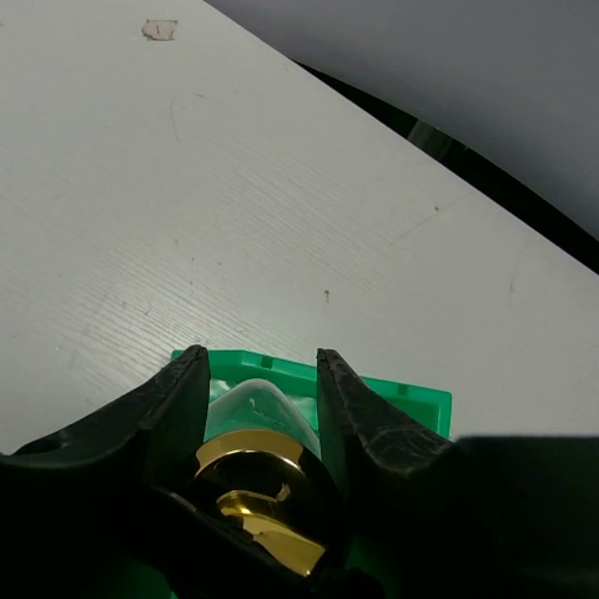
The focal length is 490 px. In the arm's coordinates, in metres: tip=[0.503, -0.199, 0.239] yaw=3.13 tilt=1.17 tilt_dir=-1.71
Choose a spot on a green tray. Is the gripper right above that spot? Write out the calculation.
Green tray: pixel (235, 367)
Going straight down, the gripper lands at: (188, 405)
Gap right in the picture ≈ 0.021 m
Gap up in the picture ≈ 0.019 m
Picture right, in the arm's axes = (cos(yaw), sin(yaw)) = (cos(3.13), sin(3.13)) = (-1.000, 0.012)
Picture up, in the arm's axes = (-sin(yaw), cos(yaw)) = (-0.012, -1.000)
Move = gap right · picture right + gap up · picture up = 0.021 · (-1.000, 0.012) + 0.019 · (-0.012, -1.000) = (-0.021, -0.019) m
New position = tip + move = (0.503, -0.199) + (-0.021, -0.019) = (0.482, -0.218) m
Distance to move = √((-0.021)² + (-0.019)²) = 0.028 m
Lined up (within 0.02 m)? 0.028 ≥ 0.02, so no
